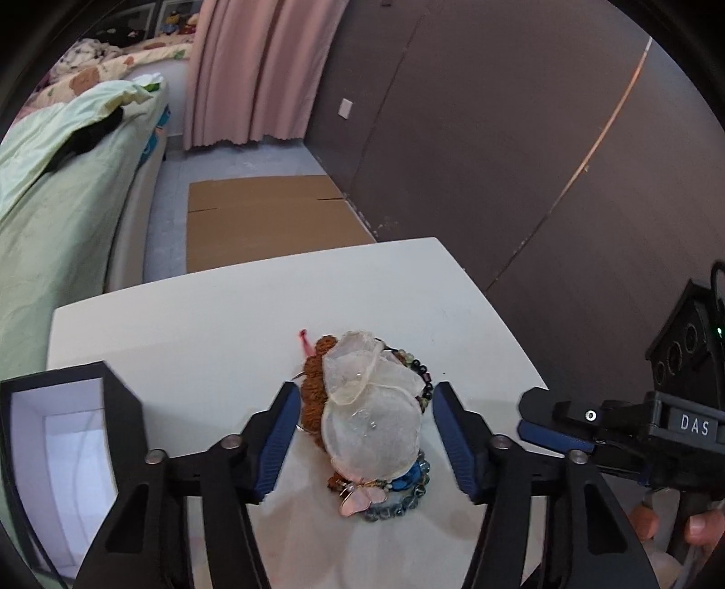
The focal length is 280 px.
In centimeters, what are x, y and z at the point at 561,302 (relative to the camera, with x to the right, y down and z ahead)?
(42.6, -2.8, 49.4)

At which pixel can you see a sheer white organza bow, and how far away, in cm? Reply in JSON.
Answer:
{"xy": [369, 417], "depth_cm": 13.8}

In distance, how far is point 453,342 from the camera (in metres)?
0.245

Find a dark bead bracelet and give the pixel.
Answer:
(423, 372)

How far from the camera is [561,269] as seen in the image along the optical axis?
18.90 inches

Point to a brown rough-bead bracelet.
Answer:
(313, 390)

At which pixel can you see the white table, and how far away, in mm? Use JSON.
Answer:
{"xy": [218, 326], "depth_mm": 185}

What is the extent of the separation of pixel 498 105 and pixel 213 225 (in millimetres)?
948

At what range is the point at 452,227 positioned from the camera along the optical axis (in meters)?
0.717

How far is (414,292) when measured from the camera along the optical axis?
26.8 cm

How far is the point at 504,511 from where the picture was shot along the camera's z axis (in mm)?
46

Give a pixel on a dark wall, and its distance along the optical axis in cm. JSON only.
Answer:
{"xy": [499, 136], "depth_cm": 51.2}

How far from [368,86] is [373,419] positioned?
1191mm

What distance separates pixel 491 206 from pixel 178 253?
0.909 m

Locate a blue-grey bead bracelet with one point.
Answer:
[403,501]

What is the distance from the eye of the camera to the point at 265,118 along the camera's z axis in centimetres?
112.4

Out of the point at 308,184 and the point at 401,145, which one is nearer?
the point at 401,145

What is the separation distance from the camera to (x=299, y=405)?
10.8 centimetres

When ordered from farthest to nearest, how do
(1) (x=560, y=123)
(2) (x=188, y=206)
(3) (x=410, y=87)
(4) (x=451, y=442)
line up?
(2) (x=188, y=206), (3) (x=410, y=87), (1) (x=560, y=123), (4) (x=451, y=442)

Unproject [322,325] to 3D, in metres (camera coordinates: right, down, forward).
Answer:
(-0.033, 0.008, 0.215)

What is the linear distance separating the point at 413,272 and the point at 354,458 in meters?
0.204

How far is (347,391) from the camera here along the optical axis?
14.2 cm

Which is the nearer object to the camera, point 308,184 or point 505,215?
point 505,215
